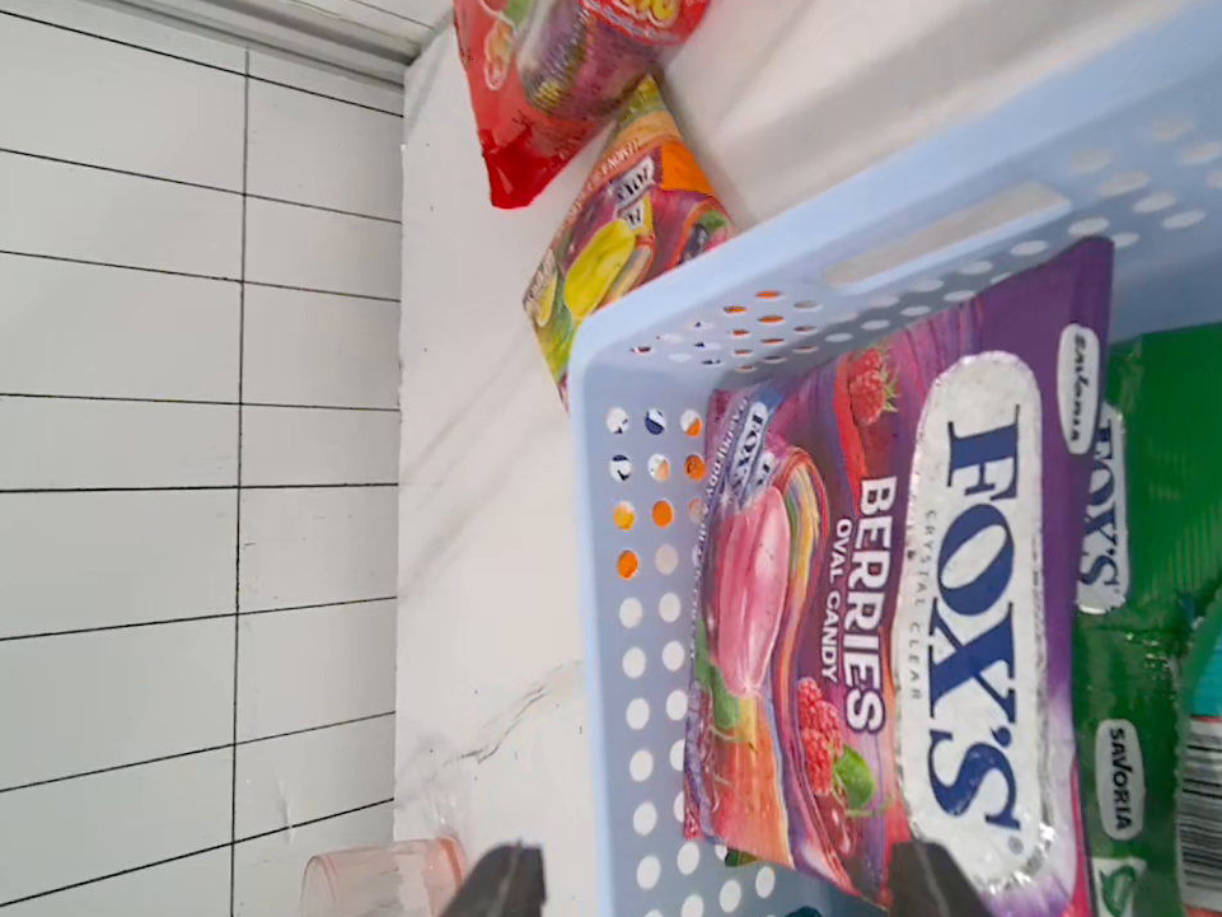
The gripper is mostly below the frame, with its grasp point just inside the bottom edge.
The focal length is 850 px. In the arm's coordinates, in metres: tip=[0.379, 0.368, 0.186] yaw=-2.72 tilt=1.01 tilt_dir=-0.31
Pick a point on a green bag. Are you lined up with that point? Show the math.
Green bag: at (1164, 698)
Going straight down, the gripper lands at: (1192, 726)
Error right in the picture ≈ -0.004 m
Error up in the picture ≈ 0.005 m
Picture right, in the arm's axes = (cos(yaw), sin(yaw)) = (cos(-2.72), sin(-2.72)) = (-0.912, -0.409)
Picture up, in the arm's axes = (-sin(yaw), cos(yaw)) = (0.409, -0.912)
Move = error right * picture right + error up * picture up = -0.004 * (-0.912, -0.409) + 0.005 * (0.409, -0.912) = (0.006, -0.003) m
Goal = tip + move = (0.379, 0.368) + (0.006, -0.003) = (0.385, 0.365) m
Distance to move = sqrt(0.006^2 + (-0.003)^2) = 0.007 m
Lined up (within 0.02 m)? 0.007 < 0.02, so yes
